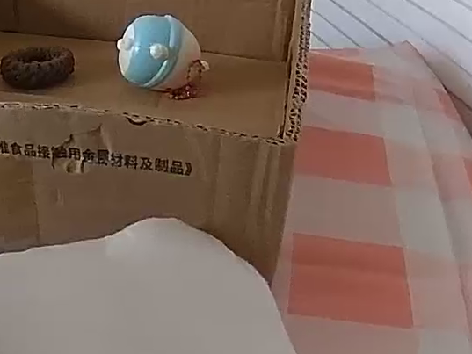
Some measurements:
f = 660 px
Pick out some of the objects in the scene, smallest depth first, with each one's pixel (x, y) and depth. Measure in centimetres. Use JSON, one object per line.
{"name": "blue and white ball", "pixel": [156, 53], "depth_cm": 36.4}
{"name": "brown ring", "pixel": [32, 68], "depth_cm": 38.6}

